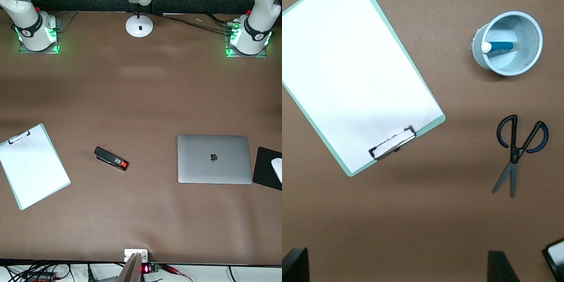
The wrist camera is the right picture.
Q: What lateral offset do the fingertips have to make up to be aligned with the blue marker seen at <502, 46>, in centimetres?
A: right by 13.9 cm
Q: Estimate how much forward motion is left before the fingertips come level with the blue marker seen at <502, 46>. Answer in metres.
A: around 0.328 m
